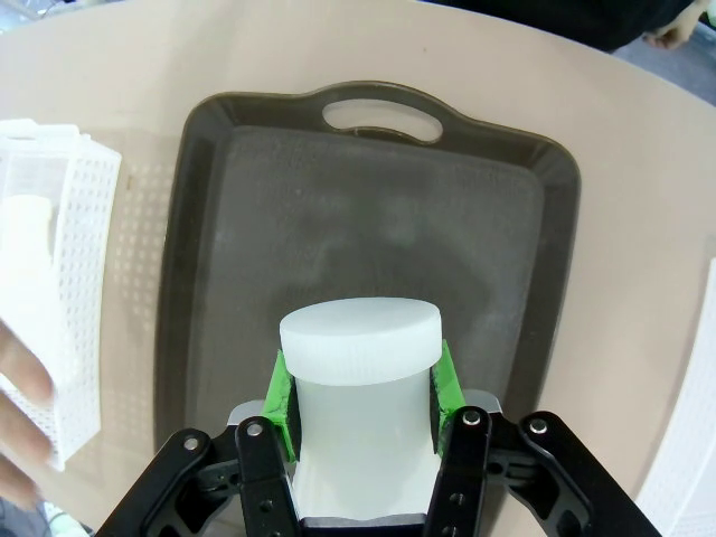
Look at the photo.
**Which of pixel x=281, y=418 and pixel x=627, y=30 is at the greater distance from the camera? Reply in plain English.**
Between pixel x=281, y=418 and pixel x=627, y=30, the more distant from the lens is pixel x=627, y=30.

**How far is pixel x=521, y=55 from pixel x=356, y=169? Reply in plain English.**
Pixel x=521, y=55 and pixel x=356, y=169 sit about 16.5 cm from each other.

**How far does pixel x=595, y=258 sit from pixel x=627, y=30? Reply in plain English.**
Measured point to point, pixel x=627, y=30 and pixel x=595, y=258 are 21.9 cm apart.

